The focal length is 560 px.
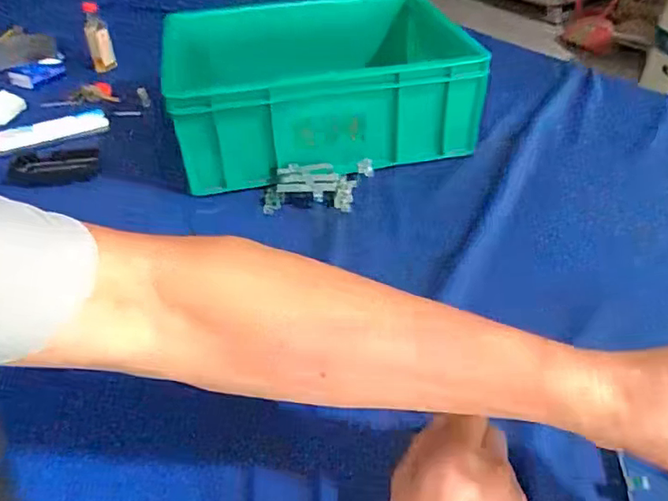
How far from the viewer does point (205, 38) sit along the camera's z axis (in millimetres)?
868

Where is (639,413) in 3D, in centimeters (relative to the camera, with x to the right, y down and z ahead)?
(14.7, 7.8, 27.0)

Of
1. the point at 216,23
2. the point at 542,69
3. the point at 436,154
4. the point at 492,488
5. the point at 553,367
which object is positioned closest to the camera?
the point at 553,367

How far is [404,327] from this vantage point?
0.299 meters

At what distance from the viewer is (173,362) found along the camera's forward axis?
0.295m

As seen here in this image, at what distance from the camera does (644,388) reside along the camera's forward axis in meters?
0.275

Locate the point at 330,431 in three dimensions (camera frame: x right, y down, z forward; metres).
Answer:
(-0.003, 0.144, 0.459)

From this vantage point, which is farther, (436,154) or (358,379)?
(436,154)

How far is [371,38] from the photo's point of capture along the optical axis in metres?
0.854

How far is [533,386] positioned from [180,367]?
18.1cm

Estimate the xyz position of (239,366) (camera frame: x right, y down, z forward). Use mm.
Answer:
(-50, 60, 298)

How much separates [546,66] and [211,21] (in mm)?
563

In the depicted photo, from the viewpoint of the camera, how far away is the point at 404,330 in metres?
0.299

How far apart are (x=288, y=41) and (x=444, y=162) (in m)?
0.332

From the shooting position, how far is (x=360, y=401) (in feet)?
1.039

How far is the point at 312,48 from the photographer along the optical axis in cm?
87.4

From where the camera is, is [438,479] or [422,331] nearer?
[422,331]

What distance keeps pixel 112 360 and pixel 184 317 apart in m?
0.042

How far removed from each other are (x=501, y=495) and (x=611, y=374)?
0.121 m

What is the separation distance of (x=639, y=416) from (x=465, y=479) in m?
0.119

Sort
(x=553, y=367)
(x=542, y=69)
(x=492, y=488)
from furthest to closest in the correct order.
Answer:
(x=542, y=69)
(x=492, y=488)
(x=553, y=367)

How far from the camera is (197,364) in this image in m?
0.296

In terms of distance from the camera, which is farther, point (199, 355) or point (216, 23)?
point (216, 23)
